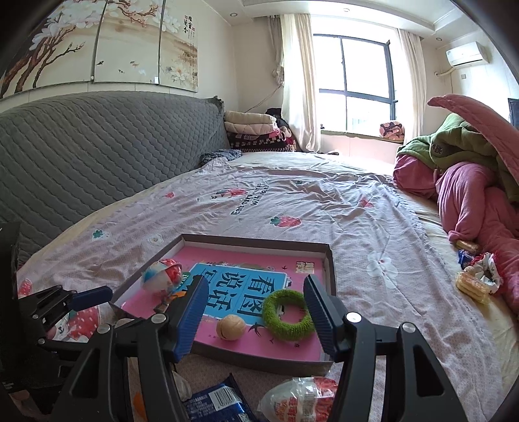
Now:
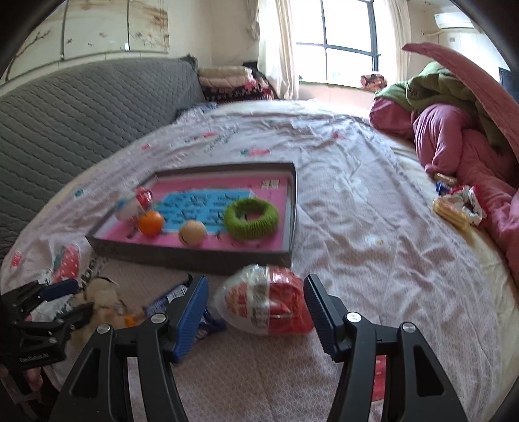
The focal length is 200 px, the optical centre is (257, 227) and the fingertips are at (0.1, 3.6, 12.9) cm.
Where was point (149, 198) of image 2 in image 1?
[179, 272]
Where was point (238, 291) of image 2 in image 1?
[289, 405]
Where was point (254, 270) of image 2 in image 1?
[302, 386]
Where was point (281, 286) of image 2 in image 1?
[327, 400]
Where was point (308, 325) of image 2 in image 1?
out of view
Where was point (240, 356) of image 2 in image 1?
out of view
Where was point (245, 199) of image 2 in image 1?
[283, 289]
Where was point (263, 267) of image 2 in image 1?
[310, 381]
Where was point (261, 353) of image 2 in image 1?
out of view
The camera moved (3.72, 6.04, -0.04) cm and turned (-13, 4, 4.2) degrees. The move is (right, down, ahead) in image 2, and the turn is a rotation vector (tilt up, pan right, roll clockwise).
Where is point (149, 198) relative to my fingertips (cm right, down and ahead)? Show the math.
Match in image 1: (179, 272)
Lens distortion: too large to triangulate
Depth by eye ≈ 28.4 cm
Right of the camera ≈ -17.3 cm
Down from the camera ≈ -4.6 cm
From the fingertips = (right, down, depth) - fingertips = (-17.3, -4.6, 28.4) - (0.1, 3.6, 12.9) = (-17.4, -8.2, 15.5) cm
Would the fingertips close on that exact spot? no
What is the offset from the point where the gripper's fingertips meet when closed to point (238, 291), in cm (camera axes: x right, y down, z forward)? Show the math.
Match in image 1: (289, 405)
Lens distortion: too large to triangulate
Depth by eye ≈ 13.3 cm
Right of the camera = (x - centre x) * depth / focal length = (238 - 257) * 13.3 / 200 = -1.3 cm
Down from the camera = (y - centre y) * depth / focal length = (291 - 227) * 13.3 / 200 = 4.3 cm
From the fingertips = (right, down, depth) - fingertips = (-1.3, 4.3, 13.3) - (0.1, 3.6, 12.9) = (-1.4, 0.7, 0.4) cm
Would the fingertips close on that exact spot? yes
